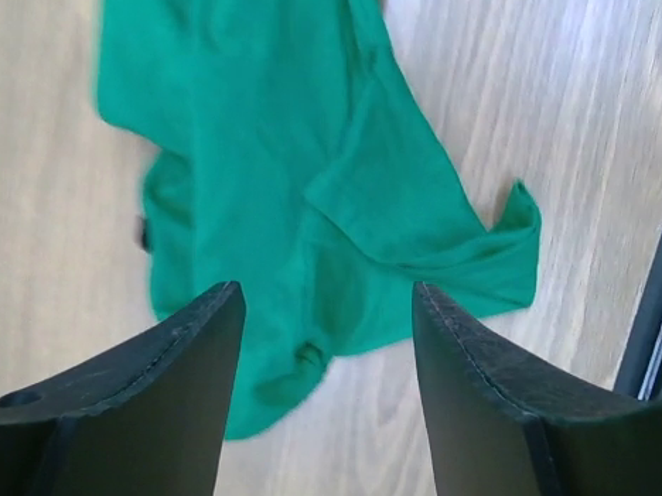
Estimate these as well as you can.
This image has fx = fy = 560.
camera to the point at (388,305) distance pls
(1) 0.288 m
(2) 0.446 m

1

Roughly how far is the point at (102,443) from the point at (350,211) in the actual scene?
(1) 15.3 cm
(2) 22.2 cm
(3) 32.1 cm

2

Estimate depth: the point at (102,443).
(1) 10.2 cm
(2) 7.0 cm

2

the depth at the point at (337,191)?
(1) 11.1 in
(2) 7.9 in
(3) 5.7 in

1

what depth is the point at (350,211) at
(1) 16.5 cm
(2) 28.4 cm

2

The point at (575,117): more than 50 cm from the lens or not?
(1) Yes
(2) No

2

